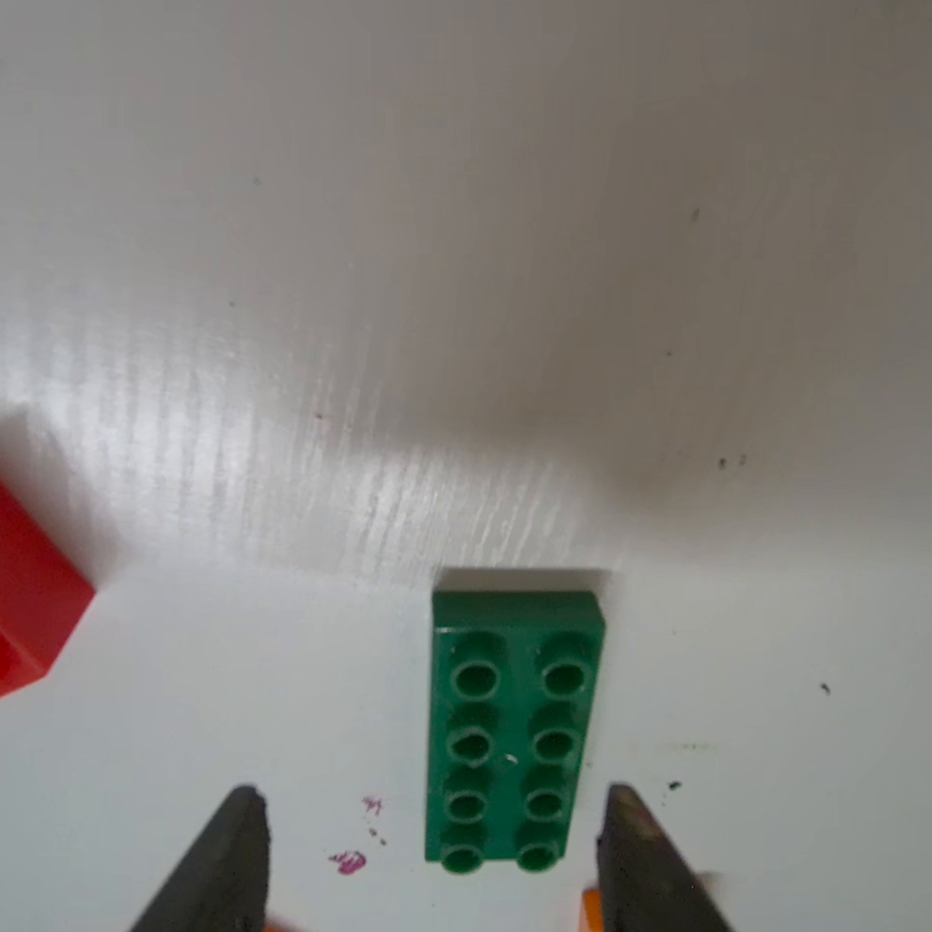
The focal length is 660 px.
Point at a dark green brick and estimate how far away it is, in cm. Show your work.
Position in the image: (514, 726)
Endpoints: (429, 725), (589, 729)
Apparent span = √((589 - 429)² + (729 - 725)²) = 160 px
Actual span ≈ 3.1 cm
Depth = focal length · actual span / apparent span = 660 · 3.1 / 160 = 12.8 cm
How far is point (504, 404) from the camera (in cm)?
11.5
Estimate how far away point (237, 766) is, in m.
0.149
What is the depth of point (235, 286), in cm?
10.3
